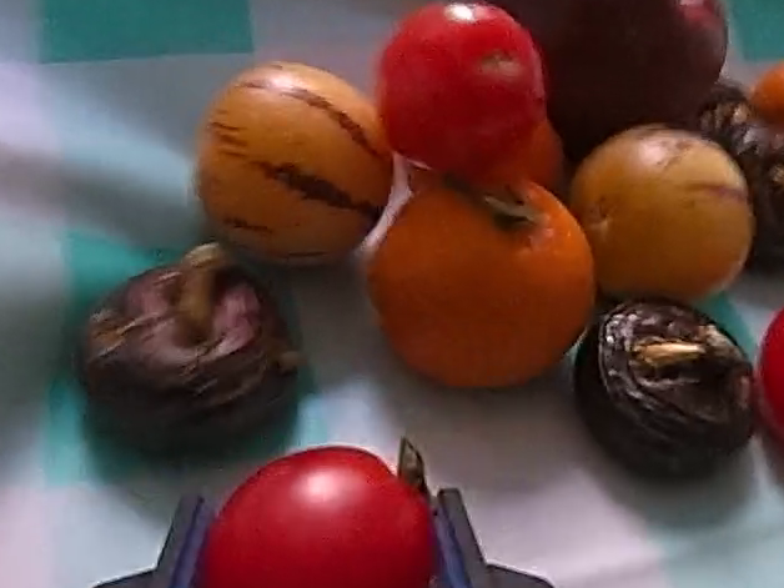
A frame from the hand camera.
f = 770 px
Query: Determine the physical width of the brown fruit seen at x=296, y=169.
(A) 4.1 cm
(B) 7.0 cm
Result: A
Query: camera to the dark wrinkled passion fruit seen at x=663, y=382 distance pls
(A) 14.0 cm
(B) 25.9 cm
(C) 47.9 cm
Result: A
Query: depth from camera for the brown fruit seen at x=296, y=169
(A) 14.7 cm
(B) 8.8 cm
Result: A
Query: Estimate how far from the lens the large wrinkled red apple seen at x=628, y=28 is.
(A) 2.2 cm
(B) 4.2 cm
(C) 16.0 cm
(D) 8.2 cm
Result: C
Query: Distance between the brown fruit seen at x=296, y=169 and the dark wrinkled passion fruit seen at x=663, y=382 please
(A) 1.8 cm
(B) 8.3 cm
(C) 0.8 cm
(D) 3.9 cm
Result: B
